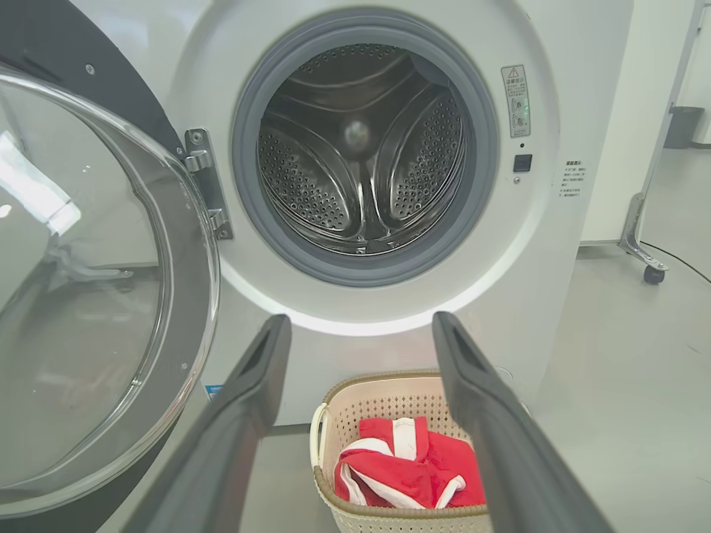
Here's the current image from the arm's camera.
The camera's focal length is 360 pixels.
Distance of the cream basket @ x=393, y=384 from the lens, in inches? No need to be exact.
22
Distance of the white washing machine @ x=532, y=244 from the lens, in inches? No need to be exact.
19
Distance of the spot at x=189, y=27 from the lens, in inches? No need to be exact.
14
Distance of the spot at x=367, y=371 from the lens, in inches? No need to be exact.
22
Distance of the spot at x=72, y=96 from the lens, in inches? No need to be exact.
9
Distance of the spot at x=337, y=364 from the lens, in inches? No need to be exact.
22
